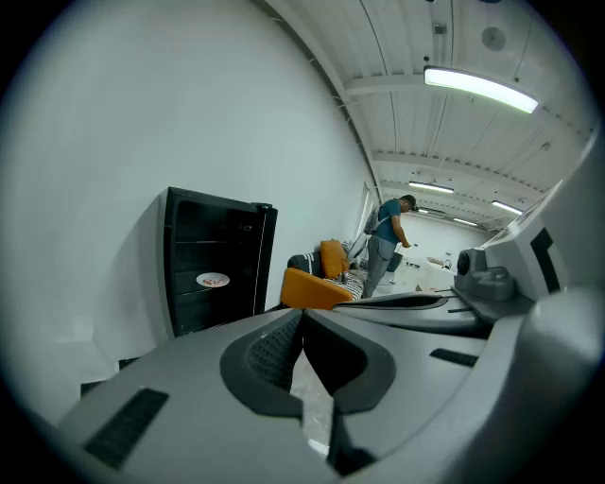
1. quick check: the point at x=244, y=337 or the point at x=287, y=237 closer to cam?
A. the point at x=244, y=337 B. the point at x=287, y=237
A
2. distance from camera to the point at x=302, y=190?
A. 1.95m B. 2.80m C. 1.36m D. 0.94m
C
3. How far from the point at x=302, y=190 is the point at x=345, y=196?
A. 4.20m B. 2.28m C. 1.24m D. 0.68m
C
4. Quick one: depth of the point at x=340, y=281?
A. 1.62m B. 1.04m
A
5. Depth reading at the point at x=393, y=140?
A. 2.18m B. 1.25m
A
6. What depth would a depth sensor at the camera report for the point at x=345, y=196?
A. 1.43m B. 2.32m
B
